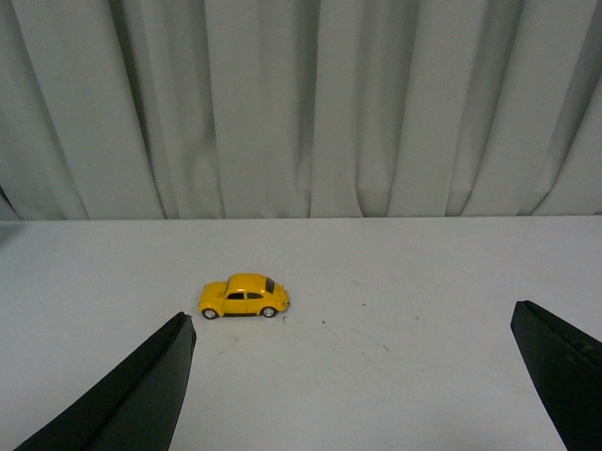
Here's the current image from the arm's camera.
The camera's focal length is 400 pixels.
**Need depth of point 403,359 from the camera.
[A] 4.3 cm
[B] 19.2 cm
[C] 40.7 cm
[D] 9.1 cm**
C

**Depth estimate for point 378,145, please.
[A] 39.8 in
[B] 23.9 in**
B

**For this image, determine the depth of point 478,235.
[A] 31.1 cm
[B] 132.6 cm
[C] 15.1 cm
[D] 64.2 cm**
D

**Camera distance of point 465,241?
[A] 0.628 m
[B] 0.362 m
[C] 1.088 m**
A

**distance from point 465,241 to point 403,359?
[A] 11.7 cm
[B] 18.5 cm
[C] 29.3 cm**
C

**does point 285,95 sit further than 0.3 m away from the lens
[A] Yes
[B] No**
A

